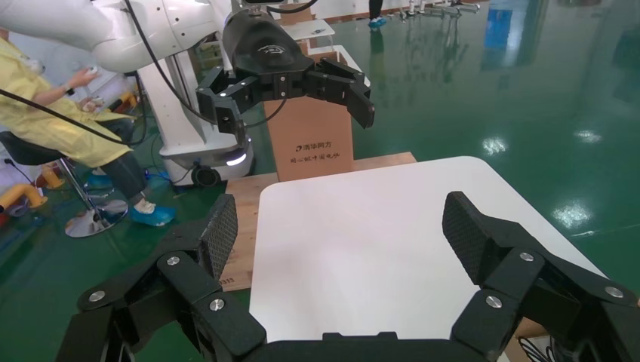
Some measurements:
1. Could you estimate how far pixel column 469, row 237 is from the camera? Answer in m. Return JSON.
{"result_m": 0.124}
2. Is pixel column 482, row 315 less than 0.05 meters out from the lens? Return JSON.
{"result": false}
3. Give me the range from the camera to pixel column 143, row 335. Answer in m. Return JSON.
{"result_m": 0.096}
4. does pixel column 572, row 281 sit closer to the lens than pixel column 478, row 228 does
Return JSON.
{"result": true}
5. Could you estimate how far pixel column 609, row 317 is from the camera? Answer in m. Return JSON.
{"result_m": 0.078}
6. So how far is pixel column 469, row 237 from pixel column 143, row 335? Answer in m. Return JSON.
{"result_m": 0.115}
